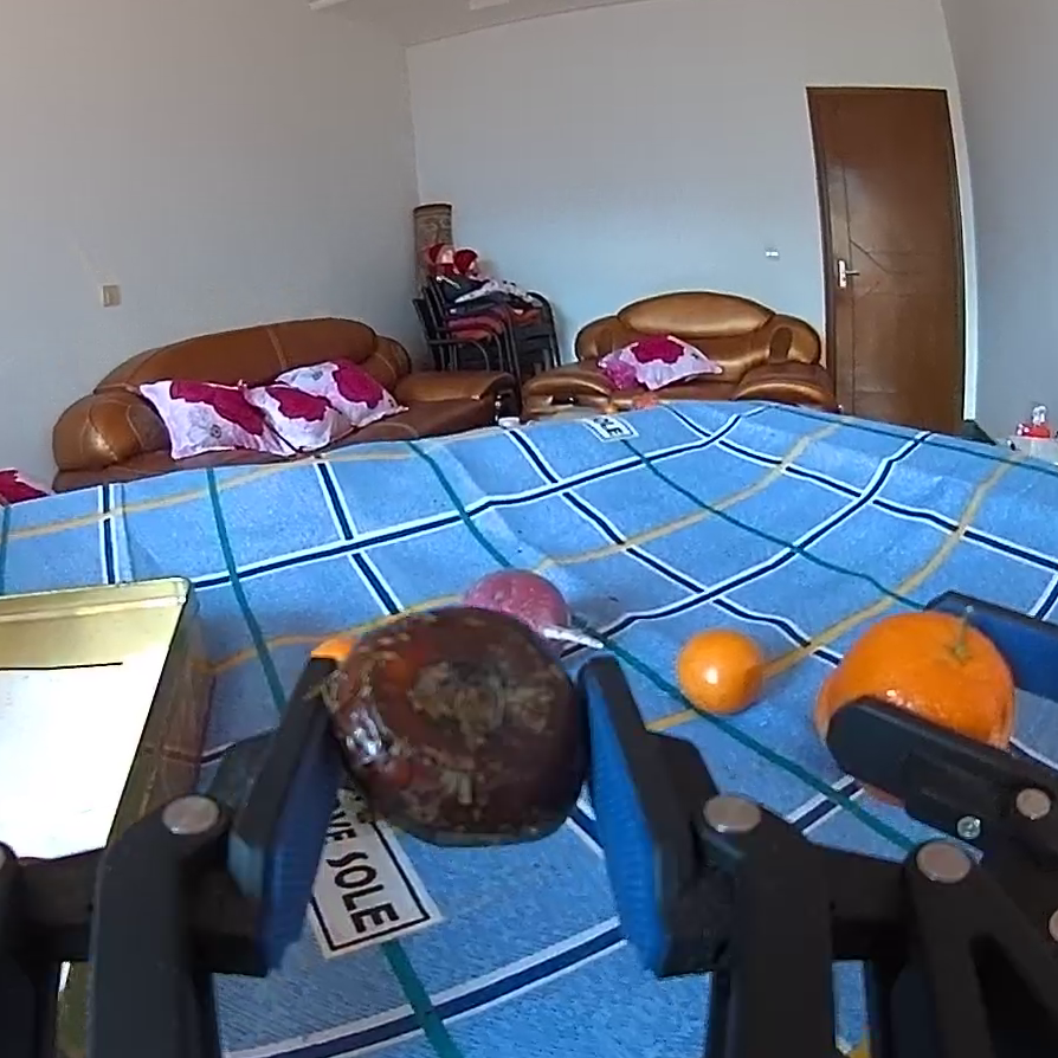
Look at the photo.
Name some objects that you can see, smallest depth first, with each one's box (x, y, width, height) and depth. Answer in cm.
orange tangerine: [814, 611, 200, 137], 12.3 cm
orange tangerine: [677, 628, 88, 86], 26.8 cm
brown leather sofa: [52, 318, 462, 172], 235.5 cm
pink and white pillow: [138, 380, 154, 79], 239.8 cm
pink and white pillow: [245, 378, 111, 75], 269.5 cm
pink and white pillow: [273, 360, 131, 68], 308.3 cm
pink and white pillow: [598, 335, 125, 57], 335.4 cm
brown wooden door: [808, 89, 157, 342], 338.6 cm
brown leather sofa: [522, 291, 315, 126], 341.9 cm

